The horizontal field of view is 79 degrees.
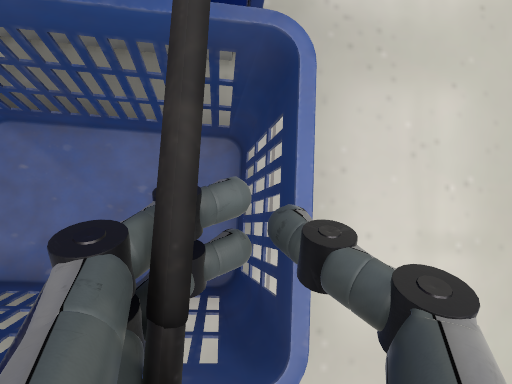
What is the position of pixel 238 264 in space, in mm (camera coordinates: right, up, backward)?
(-7, -29, -123)

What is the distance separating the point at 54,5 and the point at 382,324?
0.30 metres

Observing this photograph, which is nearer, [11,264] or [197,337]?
[197,337]

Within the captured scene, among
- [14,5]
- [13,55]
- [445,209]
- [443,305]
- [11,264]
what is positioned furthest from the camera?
[445,209]

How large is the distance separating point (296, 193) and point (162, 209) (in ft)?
0.54

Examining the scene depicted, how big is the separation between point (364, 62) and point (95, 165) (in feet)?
1.45

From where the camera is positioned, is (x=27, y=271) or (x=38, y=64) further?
(x=27, y=271)

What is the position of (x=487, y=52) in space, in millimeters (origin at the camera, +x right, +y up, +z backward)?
(397, 239, -536)

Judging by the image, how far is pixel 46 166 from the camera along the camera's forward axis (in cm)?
42.9

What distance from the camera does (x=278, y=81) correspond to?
0.955 ft

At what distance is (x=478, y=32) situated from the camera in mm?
538

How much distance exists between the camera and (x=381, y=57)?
511mm

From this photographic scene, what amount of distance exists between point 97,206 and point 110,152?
3.06 inches

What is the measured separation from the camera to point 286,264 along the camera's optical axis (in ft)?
0.79

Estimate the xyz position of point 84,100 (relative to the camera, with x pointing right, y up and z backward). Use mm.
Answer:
(-247, 132, -449)

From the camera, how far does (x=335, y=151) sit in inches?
19.06

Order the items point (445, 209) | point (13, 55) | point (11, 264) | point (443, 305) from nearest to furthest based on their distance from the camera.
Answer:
point (443, 305) → point (13, 55) → point (11, 264) → point (445, 209)

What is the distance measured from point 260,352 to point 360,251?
200 mm

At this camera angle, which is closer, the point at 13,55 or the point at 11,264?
the point at 13,55

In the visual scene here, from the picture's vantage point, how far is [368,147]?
19.34 inches

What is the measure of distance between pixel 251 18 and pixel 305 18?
0.31m

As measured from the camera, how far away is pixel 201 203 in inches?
4.11

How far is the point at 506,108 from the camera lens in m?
0.53
